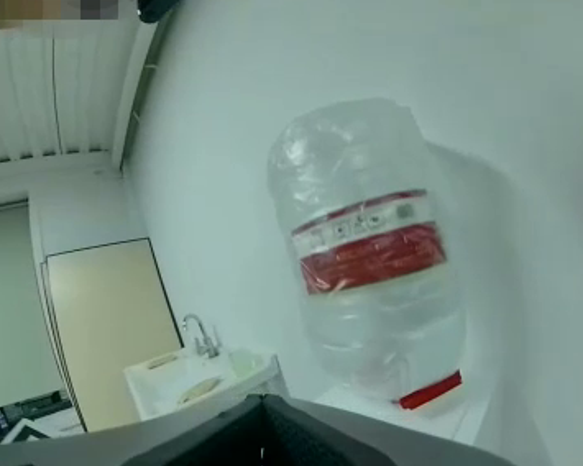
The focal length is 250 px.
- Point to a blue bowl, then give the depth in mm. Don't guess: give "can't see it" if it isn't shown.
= can't see it
- From this vantage point, how far off is the surface at (168, 307) in mm?
= 1731
- Pick the nearer of the surface at (324, 294) and the surface at (64, 392).
= surface at (324, 294)
